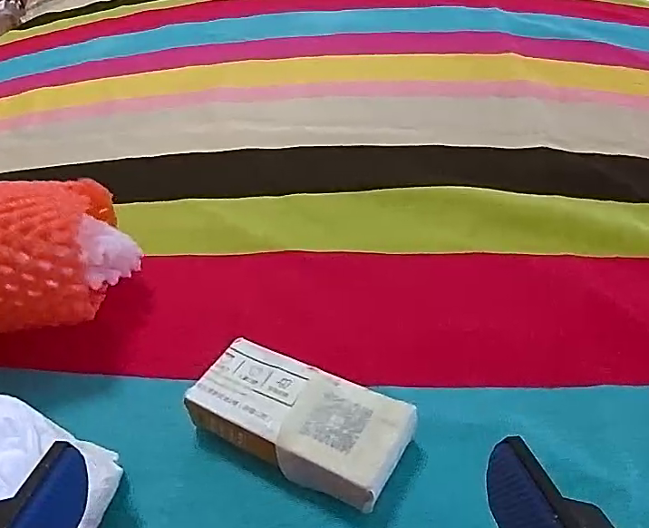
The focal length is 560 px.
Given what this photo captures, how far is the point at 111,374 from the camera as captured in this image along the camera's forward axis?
20.0cm

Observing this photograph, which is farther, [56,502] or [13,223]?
[13,223]

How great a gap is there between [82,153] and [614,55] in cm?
39.6

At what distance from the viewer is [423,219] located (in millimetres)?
249

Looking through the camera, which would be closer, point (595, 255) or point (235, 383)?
point (235, 383)

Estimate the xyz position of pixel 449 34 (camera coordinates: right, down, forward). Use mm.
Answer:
(100, -182, 410)

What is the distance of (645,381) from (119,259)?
20.4 centimetres

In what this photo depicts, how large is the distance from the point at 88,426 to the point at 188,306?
0.211 ft

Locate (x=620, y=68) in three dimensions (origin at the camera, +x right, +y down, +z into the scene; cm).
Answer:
(22.3, -14.9, 36.1)

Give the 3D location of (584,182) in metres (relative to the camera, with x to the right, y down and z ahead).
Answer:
(0.132, -0.043, 0.262)

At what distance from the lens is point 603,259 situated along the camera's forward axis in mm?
222

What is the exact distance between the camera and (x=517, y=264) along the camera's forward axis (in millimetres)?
224

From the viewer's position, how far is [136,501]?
0.16 meters

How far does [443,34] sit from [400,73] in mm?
84

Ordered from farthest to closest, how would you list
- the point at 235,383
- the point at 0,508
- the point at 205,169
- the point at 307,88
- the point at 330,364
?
the point at 307,88, the point at 205,169, the point at 330,364, the point at 235,383, the point at 0,508

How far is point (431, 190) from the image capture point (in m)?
0.26

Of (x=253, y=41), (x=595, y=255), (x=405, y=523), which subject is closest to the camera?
(x=405, y=523)

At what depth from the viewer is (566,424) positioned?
16.9 cm

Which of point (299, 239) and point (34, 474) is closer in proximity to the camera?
point (34, 474)

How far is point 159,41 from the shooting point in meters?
0.46

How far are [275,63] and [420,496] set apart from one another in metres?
0.33

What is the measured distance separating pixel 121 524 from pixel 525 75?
0.35m

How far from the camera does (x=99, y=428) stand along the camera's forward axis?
18.2cm
